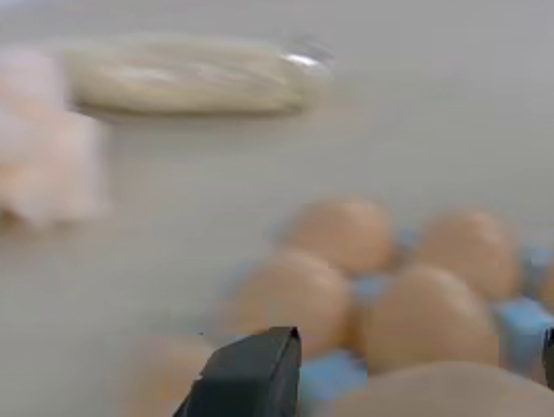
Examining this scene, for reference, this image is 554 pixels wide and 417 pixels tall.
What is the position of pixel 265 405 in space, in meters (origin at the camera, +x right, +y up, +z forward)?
(-0.001, -0.019, 0.076)

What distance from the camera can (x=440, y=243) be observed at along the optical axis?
0.284 meters

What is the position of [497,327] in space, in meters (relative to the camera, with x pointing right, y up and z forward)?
(0.069, -0.037, 0.248)

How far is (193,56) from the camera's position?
51.4 centimetres

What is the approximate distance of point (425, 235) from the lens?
29.2 centimetres

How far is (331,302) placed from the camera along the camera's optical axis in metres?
0.256

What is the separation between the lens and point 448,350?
233 mm

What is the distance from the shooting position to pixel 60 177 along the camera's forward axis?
15.37 inches

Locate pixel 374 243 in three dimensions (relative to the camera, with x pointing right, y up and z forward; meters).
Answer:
(0.037, -0.013, 0.306)

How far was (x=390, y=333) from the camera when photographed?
0.792 feet

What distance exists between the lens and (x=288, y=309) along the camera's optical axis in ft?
0.832

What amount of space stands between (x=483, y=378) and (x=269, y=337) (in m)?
0.030

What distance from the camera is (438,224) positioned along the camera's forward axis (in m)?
0.292

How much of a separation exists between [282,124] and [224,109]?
0.037m
